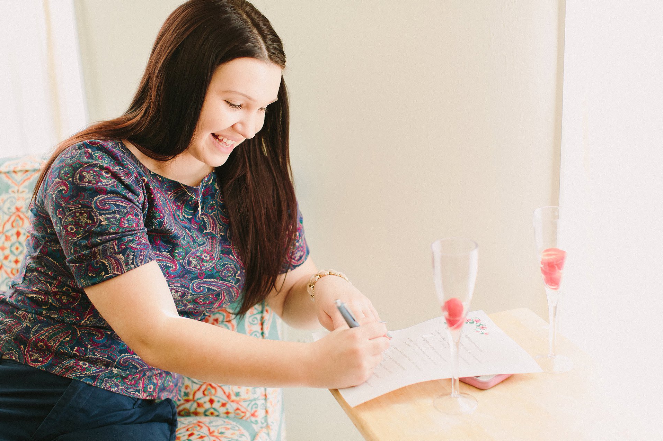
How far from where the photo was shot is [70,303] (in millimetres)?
1070

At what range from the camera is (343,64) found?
4.75 ft

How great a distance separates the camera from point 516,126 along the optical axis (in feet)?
4.53

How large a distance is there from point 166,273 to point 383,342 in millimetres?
476

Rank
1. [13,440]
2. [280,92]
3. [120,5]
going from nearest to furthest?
[13,440] < [280,92] < [120,5]

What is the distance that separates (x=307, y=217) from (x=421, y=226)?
1.07 feet

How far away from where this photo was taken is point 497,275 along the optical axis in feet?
4.85

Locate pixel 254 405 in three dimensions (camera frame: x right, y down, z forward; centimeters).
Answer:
(-18, 44, 132)

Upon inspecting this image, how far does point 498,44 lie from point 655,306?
0.68 meters

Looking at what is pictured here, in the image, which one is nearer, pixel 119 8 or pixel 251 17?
pixel 251 17

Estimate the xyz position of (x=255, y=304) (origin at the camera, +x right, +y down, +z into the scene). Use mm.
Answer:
(-179, 198, 1310)

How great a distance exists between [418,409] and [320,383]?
15cm

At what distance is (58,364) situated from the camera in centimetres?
106

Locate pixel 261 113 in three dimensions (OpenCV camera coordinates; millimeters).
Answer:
(-138, -211, 1112)

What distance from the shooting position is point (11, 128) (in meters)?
1.90

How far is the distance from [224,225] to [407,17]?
67 centimetres

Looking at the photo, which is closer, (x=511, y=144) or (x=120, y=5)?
(x=511, y=144)

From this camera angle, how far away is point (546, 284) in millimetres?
908

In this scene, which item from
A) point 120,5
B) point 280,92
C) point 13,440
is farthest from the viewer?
point 120,5

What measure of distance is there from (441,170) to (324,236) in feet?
1.25

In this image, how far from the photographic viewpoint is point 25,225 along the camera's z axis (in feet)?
4.68

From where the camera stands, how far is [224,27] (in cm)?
100

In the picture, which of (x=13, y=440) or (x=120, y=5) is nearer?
(x=13, y=440)
